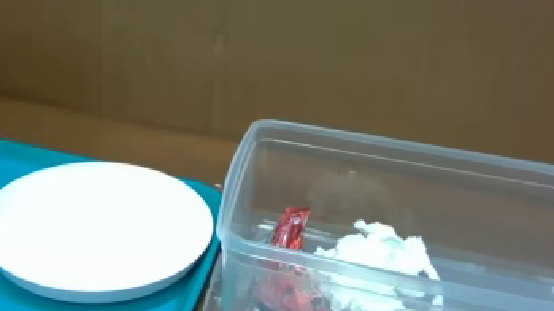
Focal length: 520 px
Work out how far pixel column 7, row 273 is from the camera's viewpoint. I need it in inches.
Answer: 13.1
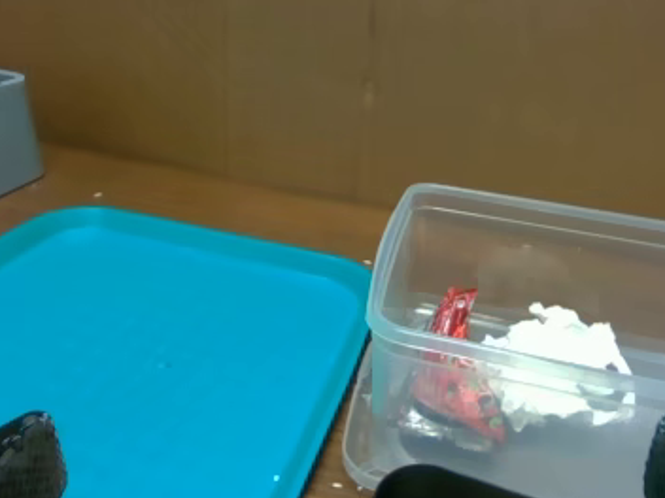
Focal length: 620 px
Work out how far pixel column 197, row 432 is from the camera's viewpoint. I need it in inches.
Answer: 13.5
